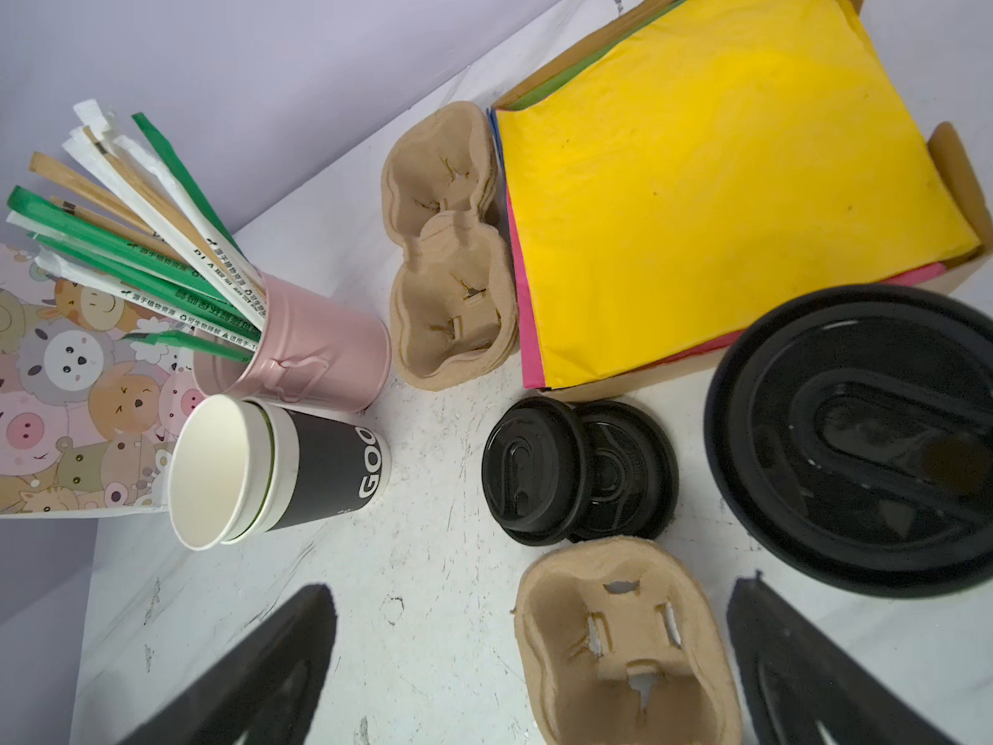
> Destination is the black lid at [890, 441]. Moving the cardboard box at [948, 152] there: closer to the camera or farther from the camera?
Closer.
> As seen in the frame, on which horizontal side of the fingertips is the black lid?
Right.
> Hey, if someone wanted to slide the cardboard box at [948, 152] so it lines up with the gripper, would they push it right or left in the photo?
Left.
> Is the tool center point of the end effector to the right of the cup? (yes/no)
Yes.
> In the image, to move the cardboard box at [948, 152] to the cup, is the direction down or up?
Down.
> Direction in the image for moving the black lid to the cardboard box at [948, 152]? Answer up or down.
Up.
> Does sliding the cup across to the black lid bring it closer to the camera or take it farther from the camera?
Closer.
